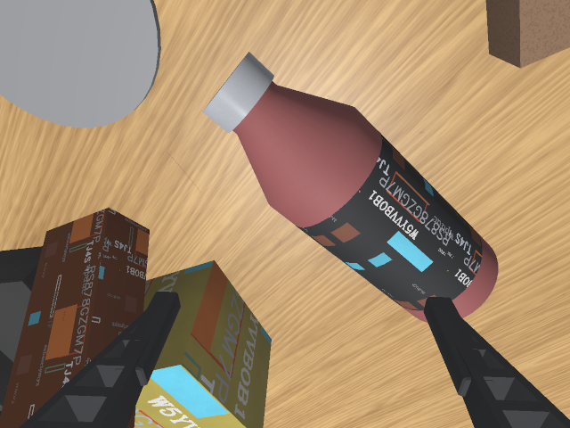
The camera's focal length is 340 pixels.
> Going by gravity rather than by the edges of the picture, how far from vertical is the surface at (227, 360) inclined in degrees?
0 degrees
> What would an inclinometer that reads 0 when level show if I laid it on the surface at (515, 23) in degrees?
89 degrees
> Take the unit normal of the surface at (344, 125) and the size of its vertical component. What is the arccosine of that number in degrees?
64 degrees
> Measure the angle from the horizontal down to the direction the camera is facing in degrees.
55 degrees
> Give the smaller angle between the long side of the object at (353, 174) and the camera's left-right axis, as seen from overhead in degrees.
42 degrees
